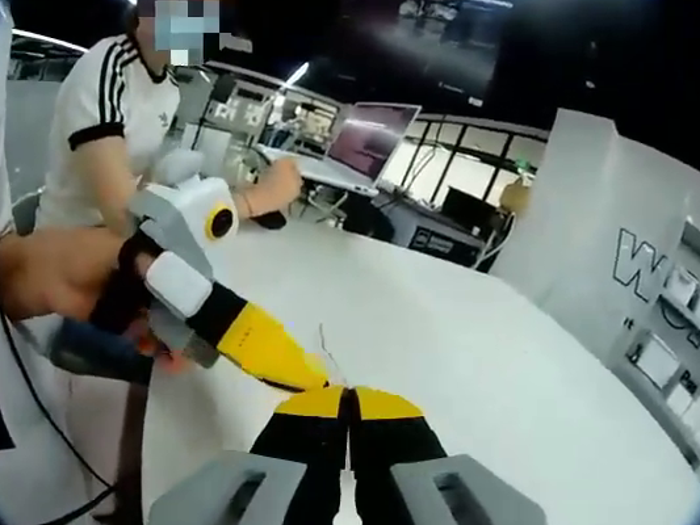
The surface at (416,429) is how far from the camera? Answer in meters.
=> 0.07 metres.
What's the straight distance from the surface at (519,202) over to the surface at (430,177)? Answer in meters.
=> 2.51 metres.
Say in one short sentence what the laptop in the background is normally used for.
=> It is used for computing tasks such as typing, browsing and running programs.
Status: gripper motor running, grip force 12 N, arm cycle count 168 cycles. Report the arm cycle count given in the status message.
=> 168 cycles
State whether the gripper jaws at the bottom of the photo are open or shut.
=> Shut, tips together
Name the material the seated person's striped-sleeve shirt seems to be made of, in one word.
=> Fabric
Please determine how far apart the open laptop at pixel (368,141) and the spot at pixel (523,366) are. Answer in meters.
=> 0.67 metres.
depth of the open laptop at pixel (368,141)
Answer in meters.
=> 0.72 metres.
